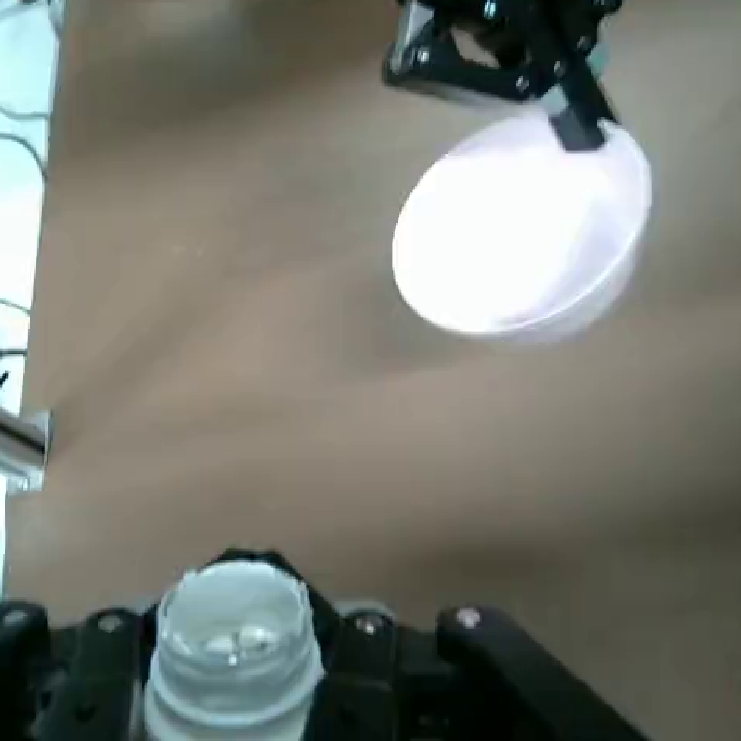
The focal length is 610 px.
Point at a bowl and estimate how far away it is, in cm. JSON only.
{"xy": [520, 226], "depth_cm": 34.3}
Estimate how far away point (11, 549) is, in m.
0.529
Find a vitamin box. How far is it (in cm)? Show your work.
Location: (231, 638)
Opposite edges: (153, 650), (320, 650)
Span in pixels = 320 - 153 = 167 px
Actual span ≈ 2.8 cm
Depth = focal length × actual span / span in pixels = 610 × 2.8 / 167 = 10.2 cm
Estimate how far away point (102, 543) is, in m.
0.507
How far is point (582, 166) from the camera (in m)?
0.323
